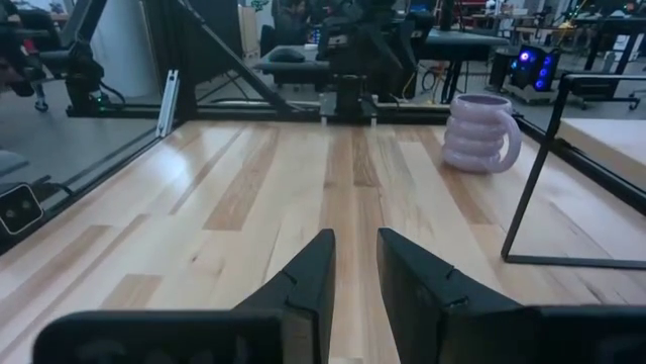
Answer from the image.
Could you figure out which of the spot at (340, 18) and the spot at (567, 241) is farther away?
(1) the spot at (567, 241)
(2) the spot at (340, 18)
2
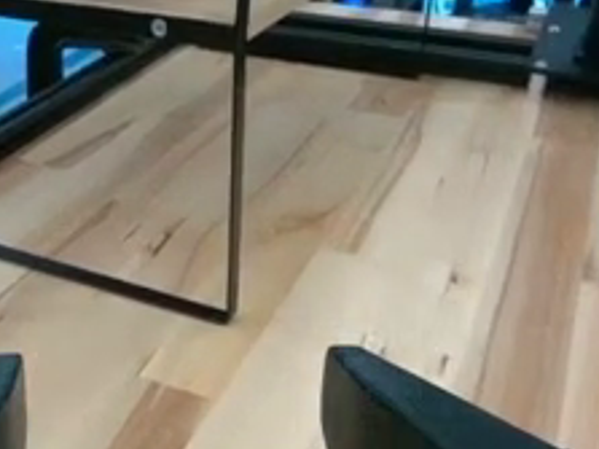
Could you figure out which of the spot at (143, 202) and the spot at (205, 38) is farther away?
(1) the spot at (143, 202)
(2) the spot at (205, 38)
1
